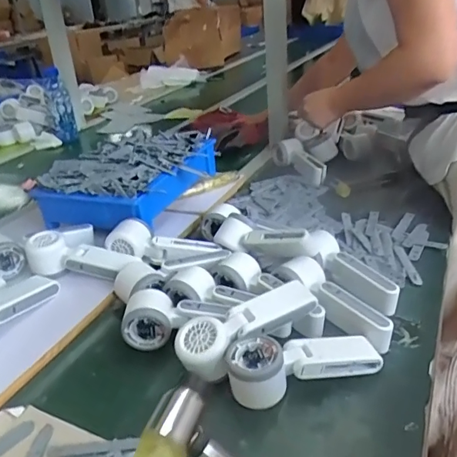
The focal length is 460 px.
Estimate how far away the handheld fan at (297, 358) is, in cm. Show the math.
Endpoints: (229, 382), (372, 345)
Actual span ≈ 16.1 cm
Span in the image = √((372 − 229)² + (382 − 345)²) = 148 px
Depth = focal length × actual span / span in the image = 460 × 16.1 / 148 = 50.0 cm
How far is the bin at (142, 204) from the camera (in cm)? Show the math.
Endpoints: (42, 218), (216, 169)
Actual span ≈ 33.6 cm
Span in the image = √((216 − 42)² + (218 − 169)²) = 181 px
Depth = focal length × actual span / span in the image = 460 × 33.6 / 181 = 85.4 cm
